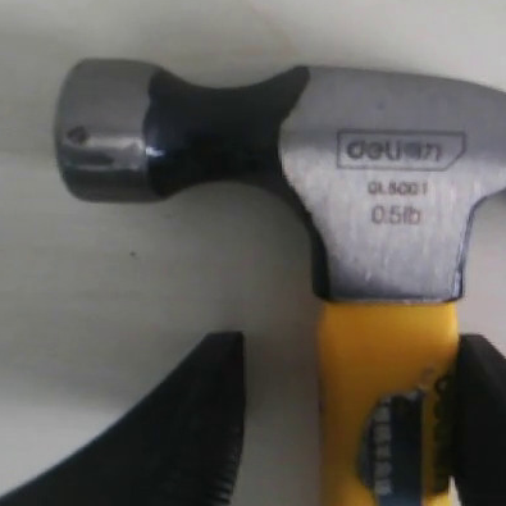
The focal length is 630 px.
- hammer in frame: yes
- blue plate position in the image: no blue plate in this image
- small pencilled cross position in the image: small pencilled cross not found
